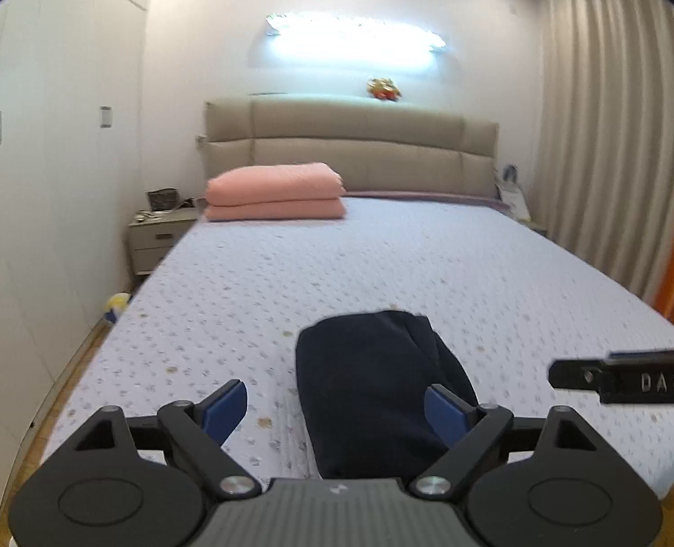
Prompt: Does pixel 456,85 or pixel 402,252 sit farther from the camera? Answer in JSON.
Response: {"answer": "pixel 456,85"}

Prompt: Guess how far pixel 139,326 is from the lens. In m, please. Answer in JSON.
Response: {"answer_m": 0.65}

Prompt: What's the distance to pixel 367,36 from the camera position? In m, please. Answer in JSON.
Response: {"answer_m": 1.85}

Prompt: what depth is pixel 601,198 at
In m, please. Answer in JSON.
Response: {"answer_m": 1.59}

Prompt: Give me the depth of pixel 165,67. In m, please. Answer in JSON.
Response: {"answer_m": 1.73}

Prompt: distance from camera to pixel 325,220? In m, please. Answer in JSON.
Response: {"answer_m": 1.49}

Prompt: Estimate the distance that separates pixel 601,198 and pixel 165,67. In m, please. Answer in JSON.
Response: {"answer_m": 2.92}

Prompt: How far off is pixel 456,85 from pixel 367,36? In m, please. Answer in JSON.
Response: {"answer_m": 0.71}

